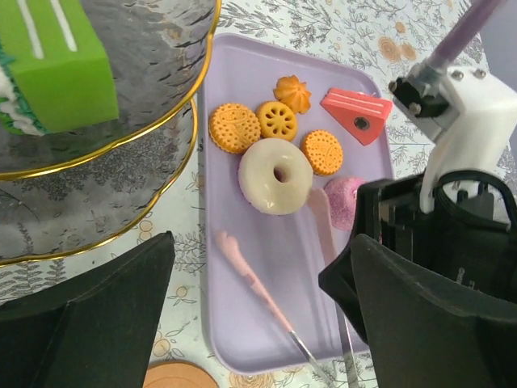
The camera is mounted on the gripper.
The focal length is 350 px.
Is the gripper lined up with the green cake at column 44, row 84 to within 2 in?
no
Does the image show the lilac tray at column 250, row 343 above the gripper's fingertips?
no
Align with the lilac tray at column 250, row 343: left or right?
left
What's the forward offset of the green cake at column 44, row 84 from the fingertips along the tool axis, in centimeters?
2.1 cm
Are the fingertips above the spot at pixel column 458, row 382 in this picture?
yes
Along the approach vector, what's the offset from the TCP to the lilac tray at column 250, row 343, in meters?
0.009 m
